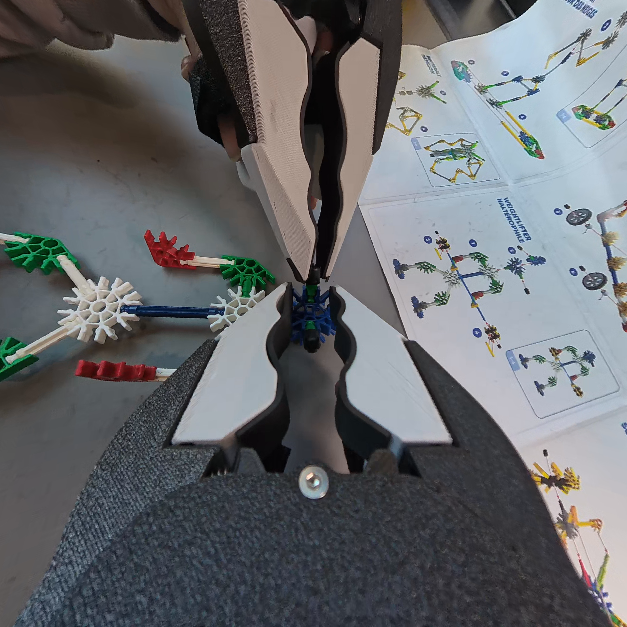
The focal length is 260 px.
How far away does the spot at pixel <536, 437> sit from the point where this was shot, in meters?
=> Approximately 0.164 m
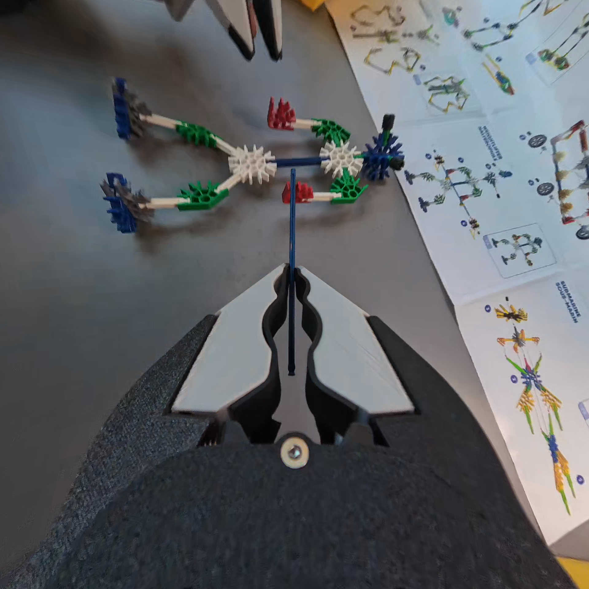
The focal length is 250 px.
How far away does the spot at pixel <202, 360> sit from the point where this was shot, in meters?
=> Approximately 0.078 m
